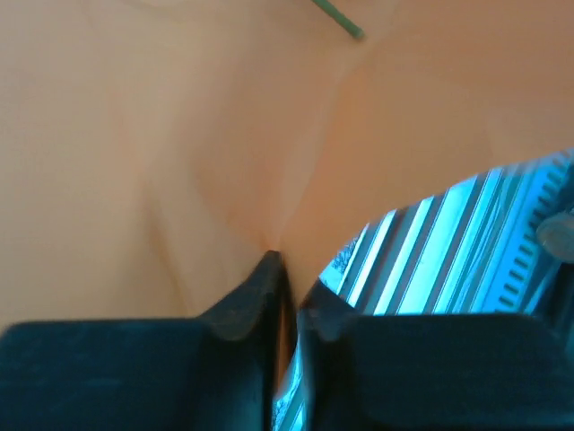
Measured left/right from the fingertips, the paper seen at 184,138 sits 0.059 m left.
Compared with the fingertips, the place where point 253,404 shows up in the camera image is lower.
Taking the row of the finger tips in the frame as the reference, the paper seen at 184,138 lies above it.
